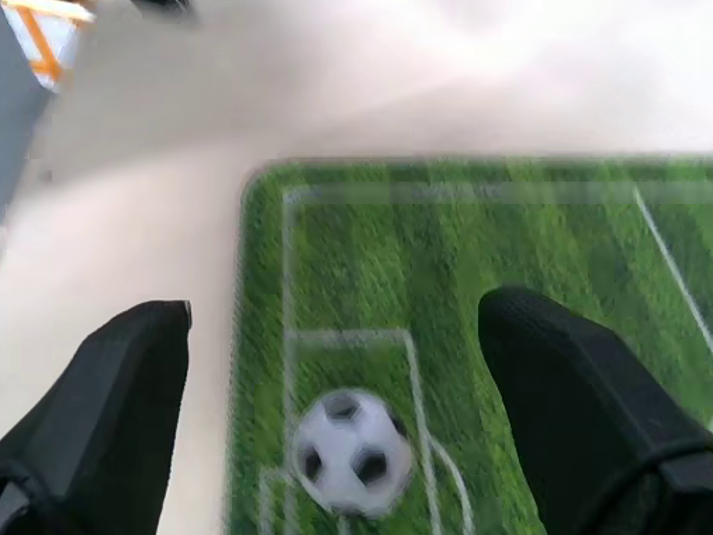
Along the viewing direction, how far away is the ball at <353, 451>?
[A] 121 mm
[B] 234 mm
[A] 121 mm
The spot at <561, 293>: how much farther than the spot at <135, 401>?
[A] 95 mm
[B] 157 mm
[A] 95 mm
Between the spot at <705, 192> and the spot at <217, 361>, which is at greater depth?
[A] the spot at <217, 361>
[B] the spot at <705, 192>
[B] the spot at <705, 192>
